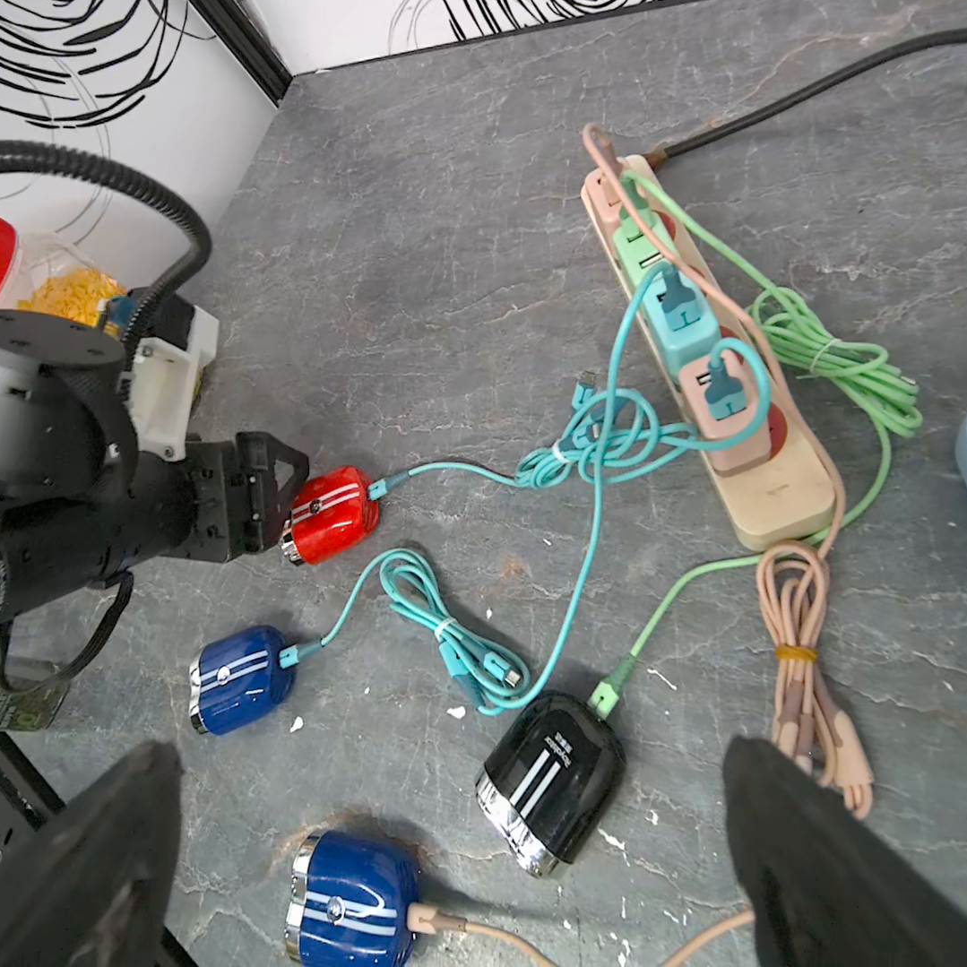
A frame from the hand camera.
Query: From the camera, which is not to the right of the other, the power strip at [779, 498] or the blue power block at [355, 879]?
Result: The blue power block
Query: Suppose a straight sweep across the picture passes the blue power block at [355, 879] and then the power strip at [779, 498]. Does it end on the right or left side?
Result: Right
